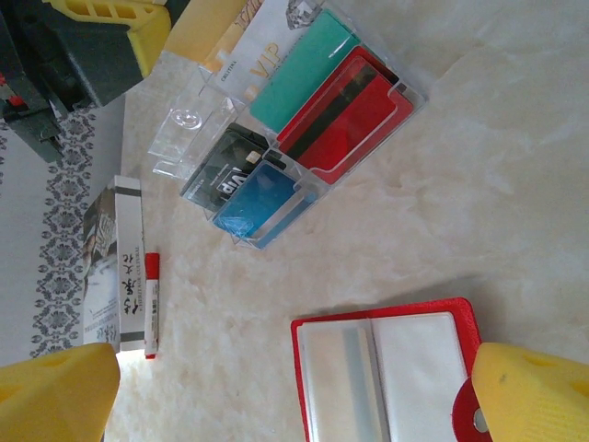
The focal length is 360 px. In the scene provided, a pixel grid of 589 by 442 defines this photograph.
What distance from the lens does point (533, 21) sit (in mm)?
200

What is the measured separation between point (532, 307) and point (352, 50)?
7.01 inches

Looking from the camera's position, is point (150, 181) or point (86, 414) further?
point (150, 181)

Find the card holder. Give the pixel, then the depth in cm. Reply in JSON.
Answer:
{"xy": [405, 354], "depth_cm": 22.3}

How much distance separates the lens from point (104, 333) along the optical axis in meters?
0.53

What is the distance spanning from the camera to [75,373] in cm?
7.6

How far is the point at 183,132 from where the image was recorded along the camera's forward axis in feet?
1.03

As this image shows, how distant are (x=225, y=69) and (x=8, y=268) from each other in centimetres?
57.4

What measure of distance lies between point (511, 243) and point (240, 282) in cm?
25.1

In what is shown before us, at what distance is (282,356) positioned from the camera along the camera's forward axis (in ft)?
1.04

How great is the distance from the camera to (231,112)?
275mm

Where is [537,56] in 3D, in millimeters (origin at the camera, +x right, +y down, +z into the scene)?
(134, -92, 197)

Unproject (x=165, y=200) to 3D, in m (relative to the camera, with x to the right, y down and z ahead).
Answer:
(-0.187, -0.036, 0.522)

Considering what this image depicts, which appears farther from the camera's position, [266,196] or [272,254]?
[272,254]

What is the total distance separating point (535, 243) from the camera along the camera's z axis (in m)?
0.19

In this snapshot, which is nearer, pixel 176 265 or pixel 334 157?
pixel 334 157

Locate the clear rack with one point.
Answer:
[184, 124]

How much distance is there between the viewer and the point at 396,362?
0.23m

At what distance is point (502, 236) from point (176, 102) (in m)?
0.26
